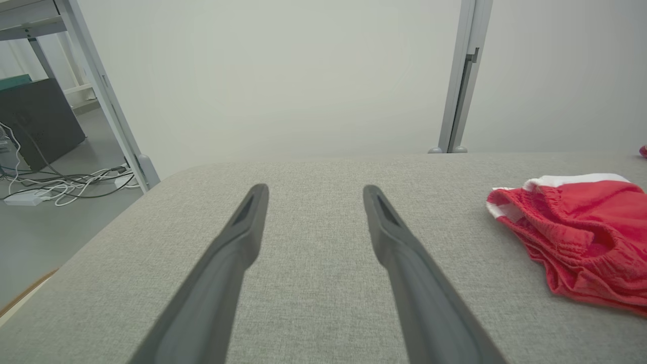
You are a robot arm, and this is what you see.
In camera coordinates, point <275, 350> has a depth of 7.2 inches.
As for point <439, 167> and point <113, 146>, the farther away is point <113, 146>.
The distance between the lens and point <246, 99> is 27.8 inches.
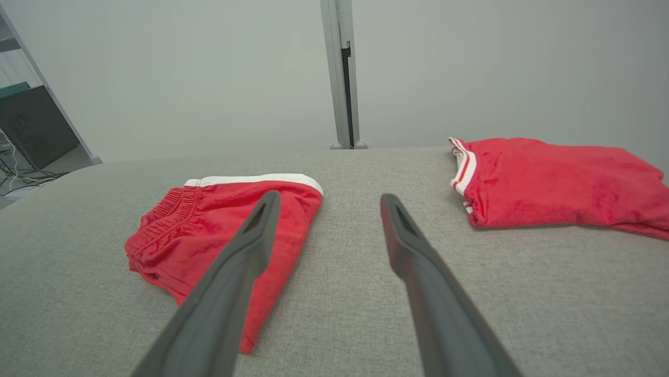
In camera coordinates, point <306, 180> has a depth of 11.2 inches.
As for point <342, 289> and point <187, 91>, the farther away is point <187, 91>.
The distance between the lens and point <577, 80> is 21.5 inches.
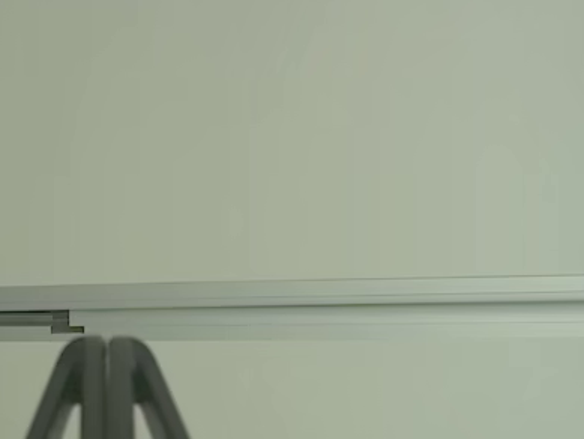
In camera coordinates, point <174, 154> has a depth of 26.5 inches.
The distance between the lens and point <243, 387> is 28.6 inches.
